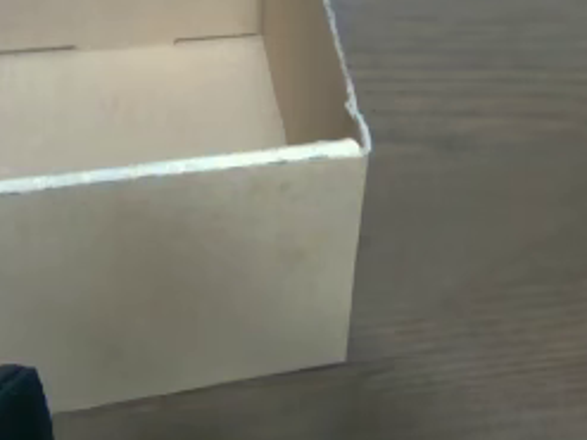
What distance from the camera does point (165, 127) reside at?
0.340 m

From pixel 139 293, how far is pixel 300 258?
44 millimetres

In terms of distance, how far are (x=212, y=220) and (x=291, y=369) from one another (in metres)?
0.083

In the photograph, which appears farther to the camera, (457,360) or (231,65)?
(231,65)

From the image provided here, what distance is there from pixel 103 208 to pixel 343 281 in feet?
0.242

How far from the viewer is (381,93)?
1.175 ft

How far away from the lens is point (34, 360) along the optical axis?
23.1cm

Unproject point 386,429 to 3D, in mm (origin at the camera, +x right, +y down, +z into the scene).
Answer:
(30, 65, 249)

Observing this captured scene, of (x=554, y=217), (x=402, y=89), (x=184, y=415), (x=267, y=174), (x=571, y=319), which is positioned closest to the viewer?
(x=267, y=174)

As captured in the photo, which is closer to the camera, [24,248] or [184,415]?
[24,248]

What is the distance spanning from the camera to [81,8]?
357 millimetres

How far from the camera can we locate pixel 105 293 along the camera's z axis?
0.700ft

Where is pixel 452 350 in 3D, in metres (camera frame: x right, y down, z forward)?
(0.055, 0.045, 0.267)

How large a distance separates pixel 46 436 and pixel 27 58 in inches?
11.57

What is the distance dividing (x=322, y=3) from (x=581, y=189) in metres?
0.154

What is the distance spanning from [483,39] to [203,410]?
23.9cm

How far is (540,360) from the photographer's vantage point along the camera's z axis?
0.866 feet

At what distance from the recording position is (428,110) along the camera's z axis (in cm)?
35.0

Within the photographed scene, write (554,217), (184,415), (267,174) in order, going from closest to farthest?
(267,174) → (184,415) → (554,217)

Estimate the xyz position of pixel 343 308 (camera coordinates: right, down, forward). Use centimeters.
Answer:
(1.6, 2.6, 23.9)

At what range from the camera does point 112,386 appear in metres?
0.250

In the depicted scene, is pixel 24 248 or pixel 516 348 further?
pixel 516 348

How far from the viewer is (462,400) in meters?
0.255
